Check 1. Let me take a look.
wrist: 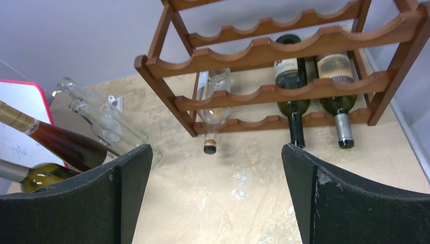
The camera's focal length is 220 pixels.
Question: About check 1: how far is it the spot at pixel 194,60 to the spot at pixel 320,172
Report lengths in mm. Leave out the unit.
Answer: 306

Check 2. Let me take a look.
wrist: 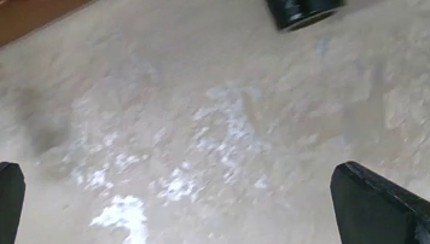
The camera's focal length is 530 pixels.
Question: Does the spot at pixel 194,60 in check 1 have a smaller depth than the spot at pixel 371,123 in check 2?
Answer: Nope.

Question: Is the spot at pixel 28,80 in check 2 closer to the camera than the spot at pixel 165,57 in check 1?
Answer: Yep.

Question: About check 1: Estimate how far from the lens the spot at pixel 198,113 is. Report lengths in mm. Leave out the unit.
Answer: 551

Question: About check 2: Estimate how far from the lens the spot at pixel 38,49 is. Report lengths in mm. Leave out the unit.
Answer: 297

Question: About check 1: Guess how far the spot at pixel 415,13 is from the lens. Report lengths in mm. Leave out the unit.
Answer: 269

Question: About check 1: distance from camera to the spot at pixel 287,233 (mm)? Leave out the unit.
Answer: 420

